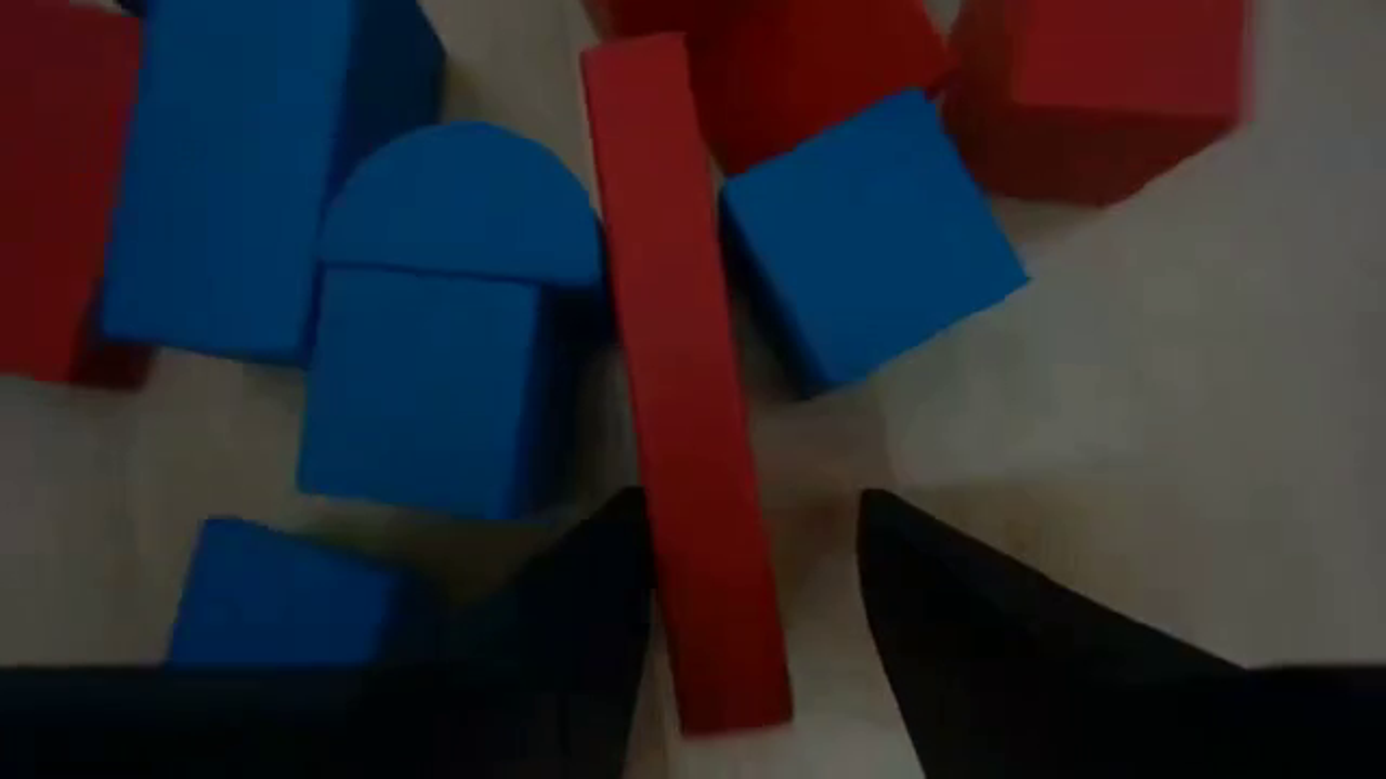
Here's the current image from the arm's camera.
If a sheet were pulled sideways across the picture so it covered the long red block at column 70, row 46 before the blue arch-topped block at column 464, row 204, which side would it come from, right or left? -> Left
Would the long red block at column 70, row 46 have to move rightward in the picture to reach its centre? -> Yes
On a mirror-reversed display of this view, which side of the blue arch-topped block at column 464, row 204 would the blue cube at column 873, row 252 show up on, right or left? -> Left
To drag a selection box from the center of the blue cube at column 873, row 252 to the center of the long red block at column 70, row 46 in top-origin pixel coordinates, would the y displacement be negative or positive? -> Negative
